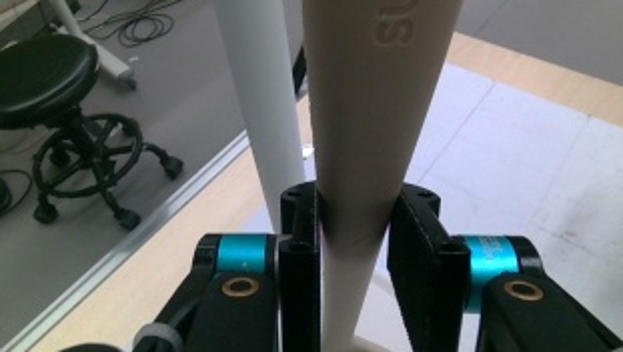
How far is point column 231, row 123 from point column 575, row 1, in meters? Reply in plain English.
Taking depth into account, point column 231, row 123 and point column 575, row 1 are 1.48 metres apart.
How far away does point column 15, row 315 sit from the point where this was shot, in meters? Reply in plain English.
The depth of point column 15, row 315 is 1.15 metres.
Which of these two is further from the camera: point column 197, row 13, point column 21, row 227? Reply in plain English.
Of point column 197, row 13 and point column 21, row 227, the more remote from the camera is point column 197, row 13.
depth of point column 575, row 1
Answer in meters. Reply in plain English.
Looking through the camera, point column 575, row 1 is about 1.79 metres away.
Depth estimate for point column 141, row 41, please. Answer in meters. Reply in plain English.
Point column 141, row 41 sits 1.84 metres from the camera.
